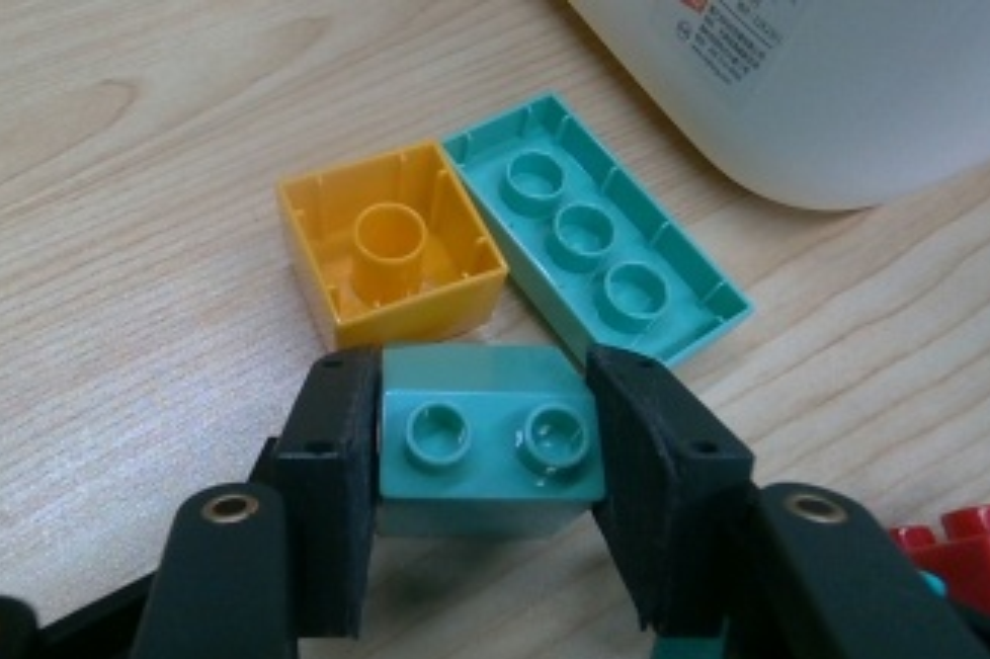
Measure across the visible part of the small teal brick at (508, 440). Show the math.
Actual span ≈ 2.7 cm
Endpoints: (381, 440), (596, 440)
Span in pixels = 596 - 381 = 215 px
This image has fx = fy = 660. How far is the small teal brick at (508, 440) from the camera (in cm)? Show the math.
Distance from the camera = focal length × actual span / span in pixels = 660 × 2.7 / 215 = 8.3 cm
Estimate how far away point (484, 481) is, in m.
0.081
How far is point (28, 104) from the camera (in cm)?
14.7
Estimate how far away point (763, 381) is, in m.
0.135
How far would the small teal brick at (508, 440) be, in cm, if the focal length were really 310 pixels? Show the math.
Distance from the camera = focal length × actual span / span in pixels = 310 × 2.7 / 215 = 3.9 cm
